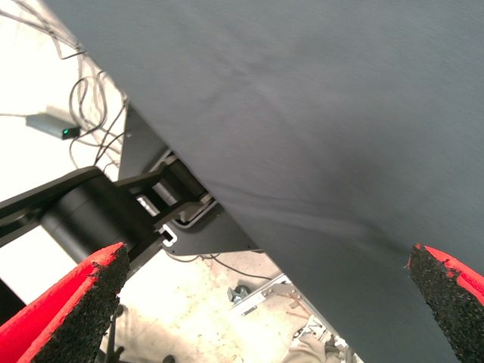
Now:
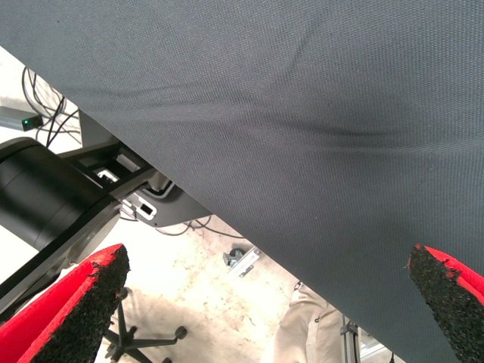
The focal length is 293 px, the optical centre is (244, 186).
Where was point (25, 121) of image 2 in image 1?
[65, 131]
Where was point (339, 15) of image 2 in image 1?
[457, 187]
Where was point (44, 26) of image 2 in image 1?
[212, 139]
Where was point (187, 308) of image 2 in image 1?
[179, 337]
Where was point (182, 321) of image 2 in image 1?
[172, 349]
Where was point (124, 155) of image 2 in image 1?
[162, 185]
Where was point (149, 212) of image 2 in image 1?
[169, 239]
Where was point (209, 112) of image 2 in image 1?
[332, 227]
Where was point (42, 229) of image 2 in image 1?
hidden
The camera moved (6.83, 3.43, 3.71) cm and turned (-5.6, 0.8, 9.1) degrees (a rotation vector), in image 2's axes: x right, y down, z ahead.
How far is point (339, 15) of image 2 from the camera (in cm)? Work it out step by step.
Match in image 1: (457, 187)
Lens distortion: small
Without the rotation = (457, 187) rotated by (5.6, -0.8, -9.1) degrees = (448, 125)
Disparity in y = 125 − 15 = 110 px
Pixels from centre = 125 − 186 = -61 px
Depth = (focal length × move down − pixels from centre × move ahead) / disparity = (293 × 3.43 − (-61) × 3.71) / 110 = (1004.99 − (-226.31)) / 110 = 1231.3 / 110 = 11.2 cm
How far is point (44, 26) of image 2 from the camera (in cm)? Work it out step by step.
Match in image 1: (212, 139)
Lens distortion: small
Without the rotation = (212, 139) rotated by (5.6, -0.8, -9.1) degrees = (198, 115)
Disparity in x = 198 − 44 = 154 px
Pixels from centre = 198 − 244 = -46 px
Depth = (focal length × move right − pixels from centre × move ahead) / disparity = (293 × 6.83 − (-46) × 3.71) / 154 = (2001.19 − (-170.66)) / 154 = 2171.85 / 154 = 14.1 cm
